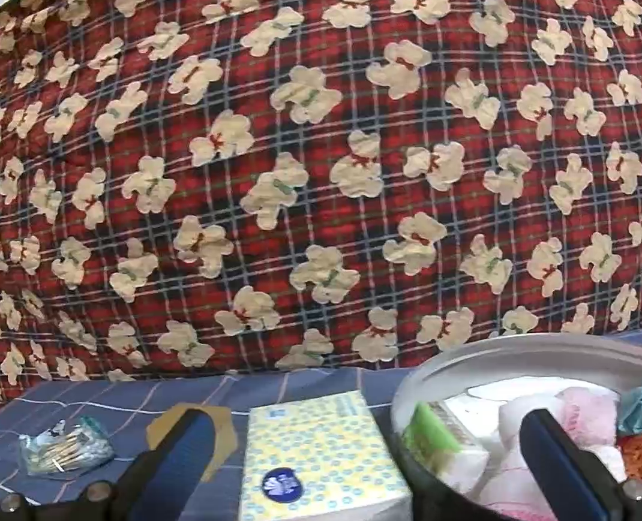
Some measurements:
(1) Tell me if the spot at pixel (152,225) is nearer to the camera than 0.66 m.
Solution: Yes.
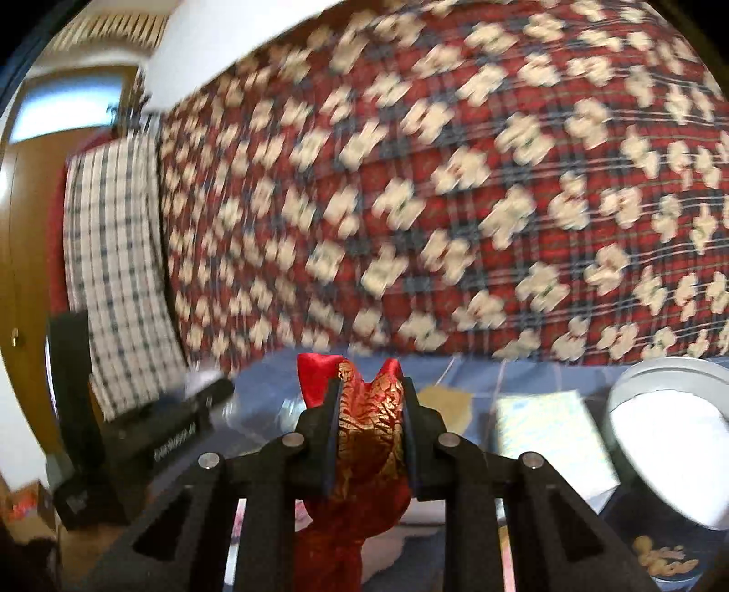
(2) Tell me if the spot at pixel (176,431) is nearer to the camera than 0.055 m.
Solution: No.
